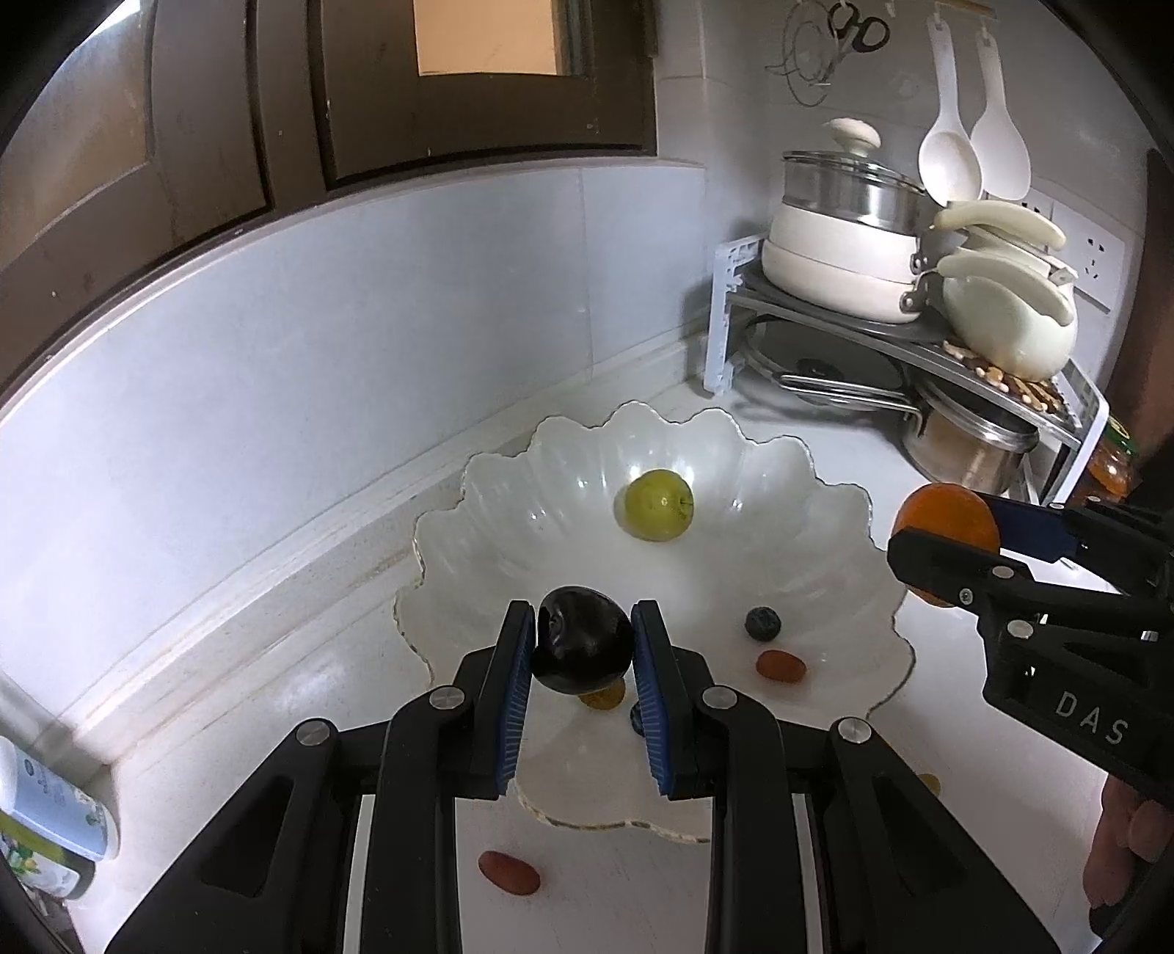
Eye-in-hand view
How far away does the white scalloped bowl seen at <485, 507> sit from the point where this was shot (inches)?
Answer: 11.3 inches
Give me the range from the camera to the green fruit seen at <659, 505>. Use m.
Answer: 0.291 meters
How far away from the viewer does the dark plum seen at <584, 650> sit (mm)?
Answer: 106 millimeters
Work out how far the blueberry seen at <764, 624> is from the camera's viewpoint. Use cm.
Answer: 24.4 centimeters
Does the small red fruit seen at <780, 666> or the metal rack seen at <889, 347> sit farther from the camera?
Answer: the metal rack
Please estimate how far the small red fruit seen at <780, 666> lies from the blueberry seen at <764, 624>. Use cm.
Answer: 2.9 centimeters
